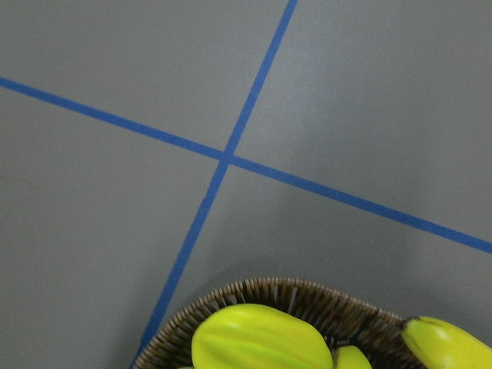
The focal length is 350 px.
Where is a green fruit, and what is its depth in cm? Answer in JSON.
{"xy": [244, 336], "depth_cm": 23.8}
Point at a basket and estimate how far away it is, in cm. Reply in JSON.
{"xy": [344, 319], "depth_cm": 28.0}
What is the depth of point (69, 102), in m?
0.365
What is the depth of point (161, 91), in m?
0.370
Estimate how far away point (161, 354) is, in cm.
26.6
